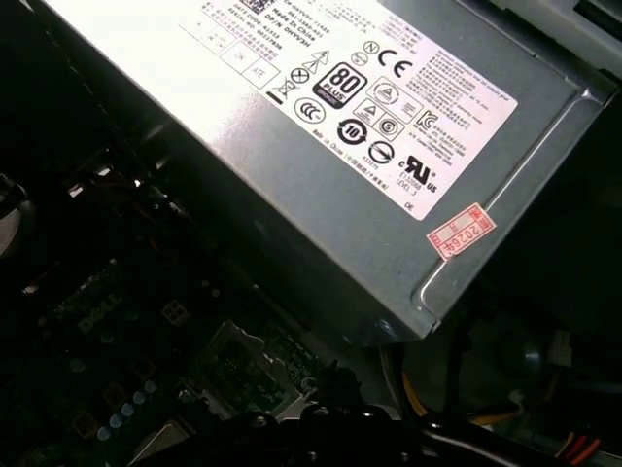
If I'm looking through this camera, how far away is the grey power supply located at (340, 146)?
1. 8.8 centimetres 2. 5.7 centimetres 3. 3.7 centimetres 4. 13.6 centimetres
1
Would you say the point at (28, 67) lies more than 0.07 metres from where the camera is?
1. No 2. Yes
2
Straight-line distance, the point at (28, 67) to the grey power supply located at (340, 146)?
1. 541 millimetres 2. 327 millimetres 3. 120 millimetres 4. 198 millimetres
3
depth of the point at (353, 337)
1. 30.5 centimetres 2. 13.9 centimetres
2
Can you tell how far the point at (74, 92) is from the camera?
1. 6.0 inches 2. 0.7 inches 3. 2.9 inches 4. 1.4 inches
1
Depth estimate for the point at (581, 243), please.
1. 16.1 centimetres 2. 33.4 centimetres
1
